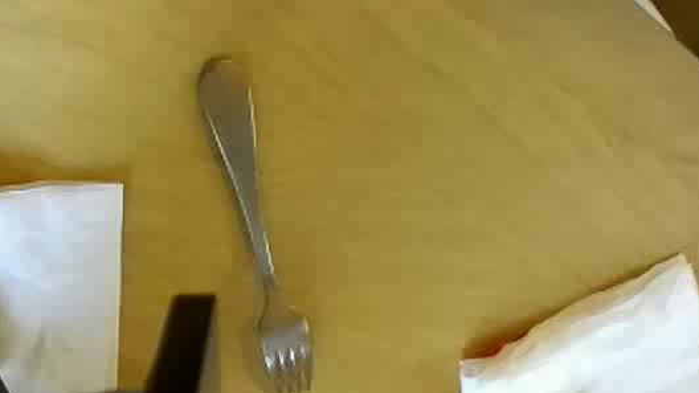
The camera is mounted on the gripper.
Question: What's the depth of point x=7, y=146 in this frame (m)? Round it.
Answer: Roughly 0.46 metres.

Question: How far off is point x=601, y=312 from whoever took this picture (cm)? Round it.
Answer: Roughly 60 centimetres.

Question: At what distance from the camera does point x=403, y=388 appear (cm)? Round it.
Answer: Roughly 59 centimetres.

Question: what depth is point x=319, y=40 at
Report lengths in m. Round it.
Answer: Roughly 0.49 metres.

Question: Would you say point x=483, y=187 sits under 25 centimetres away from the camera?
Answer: No.

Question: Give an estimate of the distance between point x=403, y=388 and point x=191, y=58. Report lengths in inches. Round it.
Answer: Roughly 10 inches.

